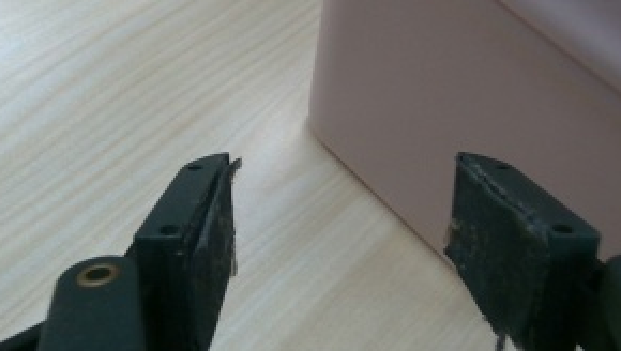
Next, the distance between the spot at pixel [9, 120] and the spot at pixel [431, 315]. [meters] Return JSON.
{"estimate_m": 0.213}
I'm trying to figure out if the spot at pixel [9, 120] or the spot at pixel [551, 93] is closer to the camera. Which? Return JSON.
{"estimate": "spot at pixel [551, 93]"}
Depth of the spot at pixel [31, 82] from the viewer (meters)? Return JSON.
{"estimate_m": 0.228}
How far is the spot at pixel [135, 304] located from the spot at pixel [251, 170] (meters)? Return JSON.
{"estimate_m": 0.159}
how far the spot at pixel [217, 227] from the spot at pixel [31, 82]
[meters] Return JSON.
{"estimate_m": 0.194}
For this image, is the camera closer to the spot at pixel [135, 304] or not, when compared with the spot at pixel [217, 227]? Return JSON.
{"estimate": true}
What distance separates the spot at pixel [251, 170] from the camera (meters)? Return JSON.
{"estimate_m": 0.219}
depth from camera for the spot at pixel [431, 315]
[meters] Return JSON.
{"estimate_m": 0.198}
